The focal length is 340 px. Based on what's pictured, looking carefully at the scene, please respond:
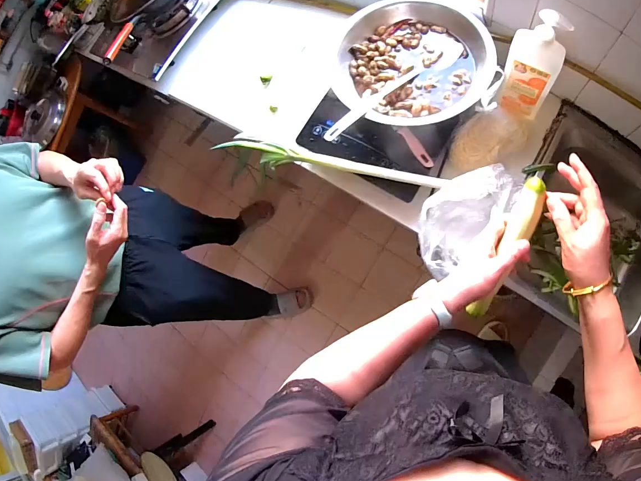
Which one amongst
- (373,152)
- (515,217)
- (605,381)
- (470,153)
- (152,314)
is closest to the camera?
(605,381)

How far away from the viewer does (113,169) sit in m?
0.54

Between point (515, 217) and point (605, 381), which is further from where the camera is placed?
point (515, 217)

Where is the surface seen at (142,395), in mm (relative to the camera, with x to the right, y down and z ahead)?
(-1216, 961, 1845)

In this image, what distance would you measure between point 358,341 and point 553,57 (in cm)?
55.7

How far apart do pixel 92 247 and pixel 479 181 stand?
0.69 m

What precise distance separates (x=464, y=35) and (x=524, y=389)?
0.68m

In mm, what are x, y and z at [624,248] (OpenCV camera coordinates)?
(808, 12, 648)

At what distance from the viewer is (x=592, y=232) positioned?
28.4 cm

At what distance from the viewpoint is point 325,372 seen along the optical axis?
1.300 ft

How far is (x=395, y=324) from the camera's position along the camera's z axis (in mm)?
408

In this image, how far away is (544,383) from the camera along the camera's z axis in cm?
93.0

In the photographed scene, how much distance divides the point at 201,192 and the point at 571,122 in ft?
5.71

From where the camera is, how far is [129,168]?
191.1 centimetres

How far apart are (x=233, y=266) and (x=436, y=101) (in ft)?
4.30

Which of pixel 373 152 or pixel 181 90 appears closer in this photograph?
pixel 373 152

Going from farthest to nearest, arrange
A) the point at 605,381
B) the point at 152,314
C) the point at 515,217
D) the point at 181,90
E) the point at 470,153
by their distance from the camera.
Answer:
the point at 181,90, the point at 152,314, the point at 470,153, the point at 515,217, the point at 605,381

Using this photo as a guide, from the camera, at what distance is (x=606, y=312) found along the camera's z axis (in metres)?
0.27

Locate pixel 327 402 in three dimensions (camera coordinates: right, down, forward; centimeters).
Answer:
(0.2, 18.0, 35.3)

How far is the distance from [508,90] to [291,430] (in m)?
0.67

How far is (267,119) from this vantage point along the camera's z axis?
2.577 ft

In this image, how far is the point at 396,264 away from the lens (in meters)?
1.44

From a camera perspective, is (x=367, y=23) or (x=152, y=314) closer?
(x=367, y=23)
